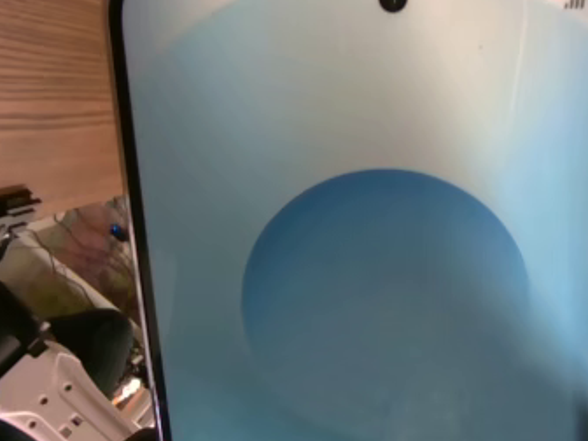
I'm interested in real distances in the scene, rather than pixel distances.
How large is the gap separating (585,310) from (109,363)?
6.723 feet

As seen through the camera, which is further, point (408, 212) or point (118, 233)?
point (118, 233)

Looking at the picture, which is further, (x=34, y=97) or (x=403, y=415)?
(x=34, y=97)

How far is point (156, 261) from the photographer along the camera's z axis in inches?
3.29

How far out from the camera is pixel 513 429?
8.2 centimetres

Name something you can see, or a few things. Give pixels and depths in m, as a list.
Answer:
- phone (389, 258): 0.079 m

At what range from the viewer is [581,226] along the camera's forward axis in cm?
7.3

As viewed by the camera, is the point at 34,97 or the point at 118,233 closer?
the point at 34,97

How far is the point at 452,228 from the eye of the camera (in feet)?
0.251

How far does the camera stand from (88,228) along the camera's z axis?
8.656 ft

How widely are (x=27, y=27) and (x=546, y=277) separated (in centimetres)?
47.5

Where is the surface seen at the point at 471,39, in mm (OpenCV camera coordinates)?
(22, -23, 70)

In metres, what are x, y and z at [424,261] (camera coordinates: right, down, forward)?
(0.018, 0.006, 0.078)

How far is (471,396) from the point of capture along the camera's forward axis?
0.270 feet

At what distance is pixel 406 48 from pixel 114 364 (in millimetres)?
2060

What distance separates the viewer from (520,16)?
6.9 cm

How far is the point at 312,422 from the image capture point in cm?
8.7

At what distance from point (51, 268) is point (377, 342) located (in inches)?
98.59
